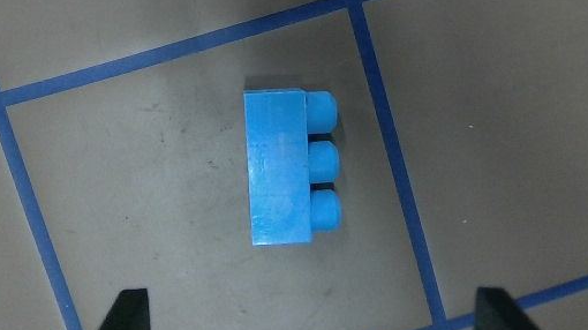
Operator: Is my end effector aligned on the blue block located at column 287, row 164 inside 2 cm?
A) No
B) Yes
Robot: B
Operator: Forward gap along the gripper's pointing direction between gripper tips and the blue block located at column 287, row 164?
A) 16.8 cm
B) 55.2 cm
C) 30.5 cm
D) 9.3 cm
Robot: A
